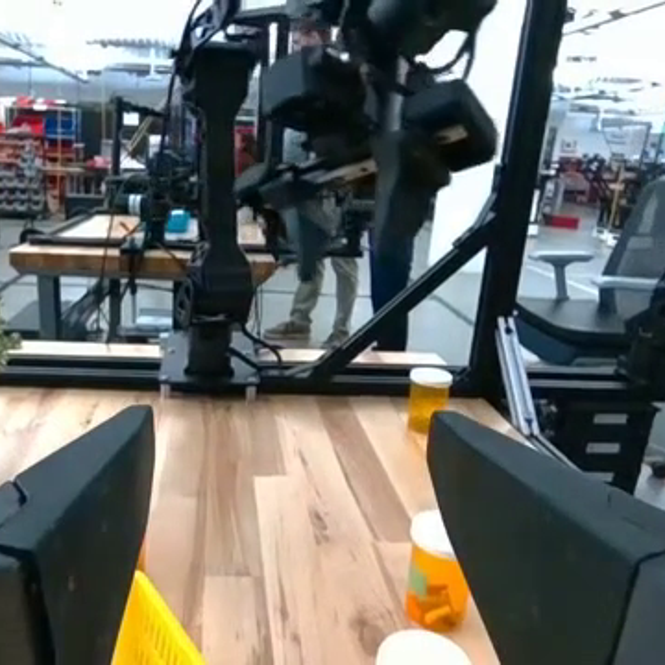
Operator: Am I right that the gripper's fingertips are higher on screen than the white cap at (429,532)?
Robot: yes
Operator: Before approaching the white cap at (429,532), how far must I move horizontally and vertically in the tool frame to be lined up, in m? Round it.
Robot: right: 0.11, down: 0.19
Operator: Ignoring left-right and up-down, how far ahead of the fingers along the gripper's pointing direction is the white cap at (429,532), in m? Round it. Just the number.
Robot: 0.22
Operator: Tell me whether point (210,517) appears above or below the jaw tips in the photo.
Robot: below
